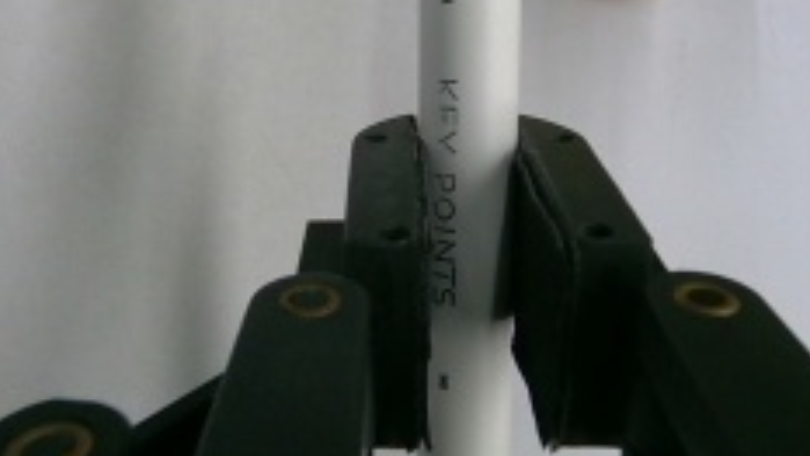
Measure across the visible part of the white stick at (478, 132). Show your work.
Real size ≈ 1.1 cm
Endpoints: (424, 132), (517, 132)
Size in pixels = 517 - 424 = 93 px
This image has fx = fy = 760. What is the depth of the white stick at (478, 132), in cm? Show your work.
Depth = focal length · real size / size in pixels = 760 · 1.1 / 93 = 9.0 cm
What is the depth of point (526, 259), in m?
0.085
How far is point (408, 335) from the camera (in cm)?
7.2
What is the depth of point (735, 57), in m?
0.294
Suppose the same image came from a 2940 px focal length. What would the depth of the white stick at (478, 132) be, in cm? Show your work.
Depth = focal length · real size / size in pixels = 2940 · 1.1 / 93 = 34.8 cm
